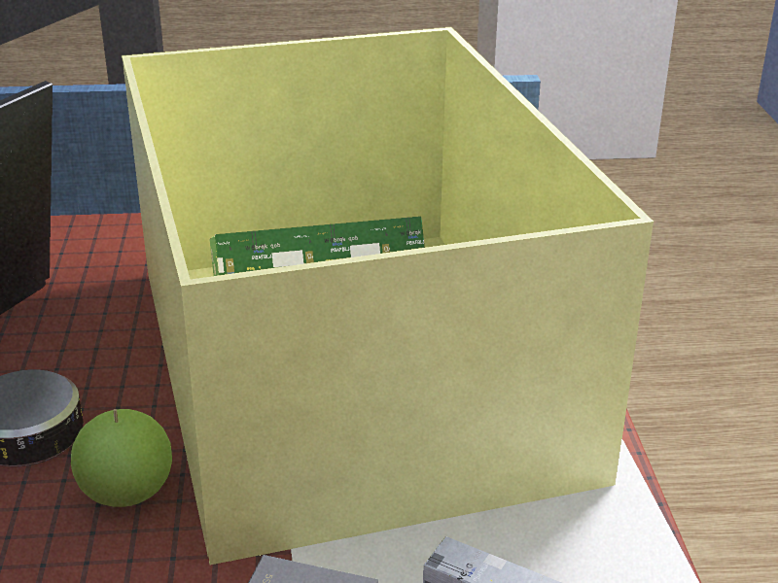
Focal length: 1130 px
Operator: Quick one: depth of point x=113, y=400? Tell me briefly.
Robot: Along the camera's viewing axis, point x=113, y=400 is 92.4 cm out.
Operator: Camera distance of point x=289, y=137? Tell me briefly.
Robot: Measured from the camera, point x=289, y=137 is 105.6 cm away.
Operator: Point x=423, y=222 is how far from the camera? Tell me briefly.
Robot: Measured from the camera, point x=423, y=222 is 114.4 cm away.
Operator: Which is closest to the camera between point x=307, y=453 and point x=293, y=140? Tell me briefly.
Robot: Looking at point x=307, y=453 and point x=293, y=140, the camera sits closer to point x=307, y=453.
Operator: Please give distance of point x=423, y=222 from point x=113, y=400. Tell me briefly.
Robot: Measured in 3D, the distance from point x=423, y=222 to point x=113, y=400 is 37.5 cm.
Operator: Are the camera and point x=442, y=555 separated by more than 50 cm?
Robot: yes
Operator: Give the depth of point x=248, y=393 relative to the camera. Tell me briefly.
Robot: Point x=248, y=393 is at a depth of 70.3 cm.
